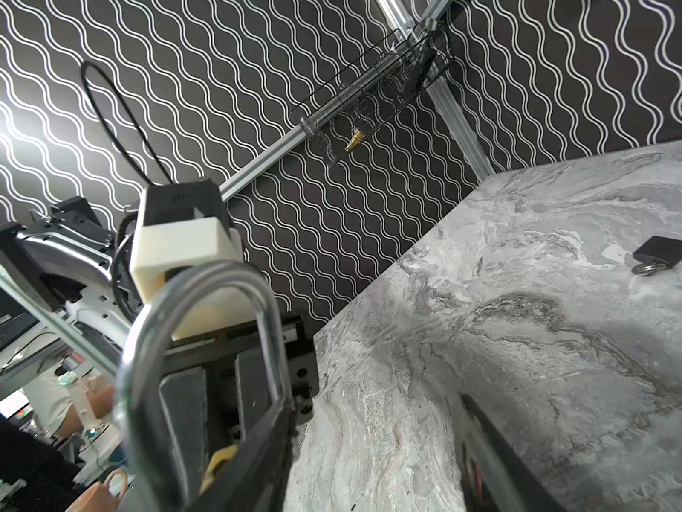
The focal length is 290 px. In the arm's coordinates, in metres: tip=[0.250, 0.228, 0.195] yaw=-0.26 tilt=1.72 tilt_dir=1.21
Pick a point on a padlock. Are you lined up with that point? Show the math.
Padlock: at (661, 253)
Spot straight below the gripper: below the picture
Error right in the picture ≈ 0.228 m
Error up in the picture ≈ 0.187 m
Picture right, in the arm's axes = (cos(yaw), sin(yaw)) = (cos(-0.26), sin(-0.26)) = (0.966, -0.257)
Picture up, in the arm's axes = (-sin(yaw), cos(yaw)) = (0.257, 0.966)
Move = error right × picture right + error up × picture up = 0.228 × (0.966, -0.257) + 0.187 × (0.257, 0.966) = (0.268, 0.122) m
Goal = tip + move = (0.250, 0.228) + (0.268, 0.122) = (0.518, 0.350) m
Length of the move = √(0.268² + 0.122²) = 0.294 m
Lined up (within 0.02 m)? 0.294 ≥ 0.02, so no
